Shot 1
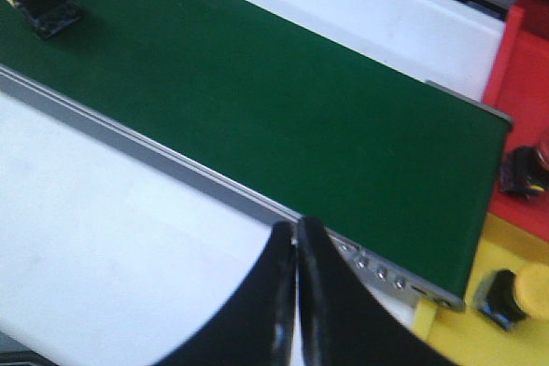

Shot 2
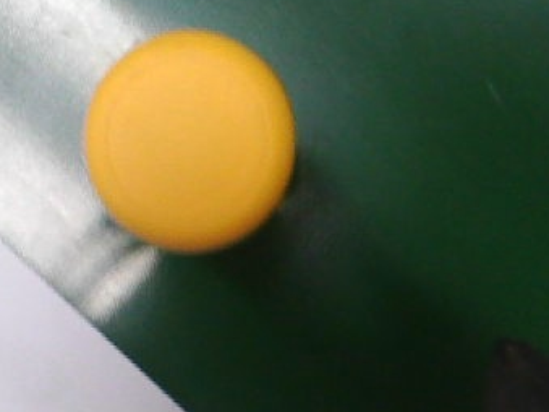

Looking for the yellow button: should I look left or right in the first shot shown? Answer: Right
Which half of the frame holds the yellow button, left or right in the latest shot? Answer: Left
